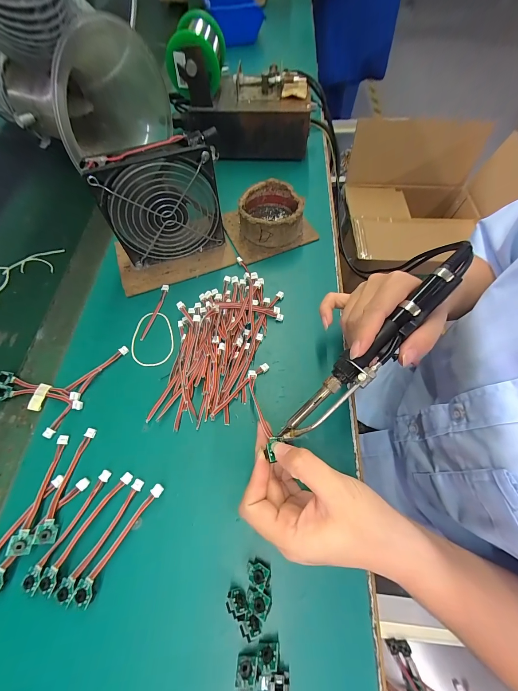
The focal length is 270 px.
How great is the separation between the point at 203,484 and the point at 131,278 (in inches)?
10.08

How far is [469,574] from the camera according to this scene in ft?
0.588

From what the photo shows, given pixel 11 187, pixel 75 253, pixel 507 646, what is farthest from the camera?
pixel 11 187

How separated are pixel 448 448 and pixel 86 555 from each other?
0.312 m

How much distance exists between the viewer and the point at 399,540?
0.167 meters

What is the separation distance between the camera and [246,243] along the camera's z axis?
363mm

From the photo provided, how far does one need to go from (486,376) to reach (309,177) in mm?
403

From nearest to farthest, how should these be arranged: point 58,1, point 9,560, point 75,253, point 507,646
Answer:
point 507,646 < point 9,560 < point 58,1 < point 75,253

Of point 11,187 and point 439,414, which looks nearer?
point 439,414

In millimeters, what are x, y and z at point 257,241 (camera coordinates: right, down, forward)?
(-3, -135, 351)

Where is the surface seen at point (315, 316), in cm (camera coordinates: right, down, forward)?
(6.6, -3.4, 31.5)

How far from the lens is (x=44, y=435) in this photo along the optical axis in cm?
25.3

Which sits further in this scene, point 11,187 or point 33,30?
point 11,187

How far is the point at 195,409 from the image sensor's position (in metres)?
0.267

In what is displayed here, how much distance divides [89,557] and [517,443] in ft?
1.073

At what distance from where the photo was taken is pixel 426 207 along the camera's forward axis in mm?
910

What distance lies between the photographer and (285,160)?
44.9 centimetres

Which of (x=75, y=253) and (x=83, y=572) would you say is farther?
(x=75, y=253)

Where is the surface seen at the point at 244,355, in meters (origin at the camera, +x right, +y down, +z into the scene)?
(-0.016, 0.010, 0.289)

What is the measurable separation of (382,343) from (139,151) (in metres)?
0.271

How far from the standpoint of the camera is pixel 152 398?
0.273 m

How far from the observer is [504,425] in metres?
0.196

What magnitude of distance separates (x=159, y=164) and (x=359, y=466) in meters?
0.331
